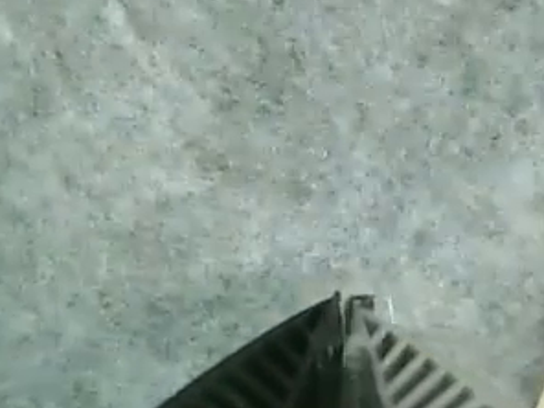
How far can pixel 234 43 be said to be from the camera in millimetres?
135

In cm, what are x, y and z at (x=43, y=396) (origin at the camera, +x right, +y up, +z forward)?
(-4.4, -3.7, 16.8)

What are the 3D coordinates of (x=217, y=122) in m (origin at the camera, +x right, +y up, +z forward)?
(-0.009, 0.014, 0.140)

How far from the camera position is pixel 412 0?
0.408 ft

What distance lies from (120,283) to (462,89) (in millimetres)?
71

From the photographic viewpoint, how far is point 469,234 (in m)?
0.135

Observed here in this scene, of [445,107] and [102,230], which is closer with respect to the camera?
[445,107]

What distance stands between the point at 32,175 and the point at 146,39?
3.4cm

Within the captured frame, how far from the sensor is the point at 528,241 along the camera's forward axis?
5.21 inches

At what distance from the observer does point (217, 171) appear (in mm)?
143

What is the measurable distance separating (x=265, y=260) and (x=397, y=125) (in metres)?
0.034

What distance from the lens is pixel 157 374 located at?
160mm

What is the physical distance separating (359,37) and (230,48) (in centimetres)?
2.1

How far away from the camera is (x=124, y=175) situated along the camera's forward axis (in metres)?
0.148

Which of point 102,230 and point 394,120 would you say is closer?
point 394,120

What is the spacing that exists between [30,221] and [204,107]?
40 mm

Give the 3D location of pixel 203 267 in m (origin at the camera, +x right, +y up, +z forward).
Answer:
(-0.012, -0.011, 0.150)

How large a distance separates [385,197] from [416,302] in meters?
0.020

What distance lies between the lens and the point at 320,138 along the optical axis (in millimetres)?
136

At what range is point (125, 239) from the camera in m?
0.152
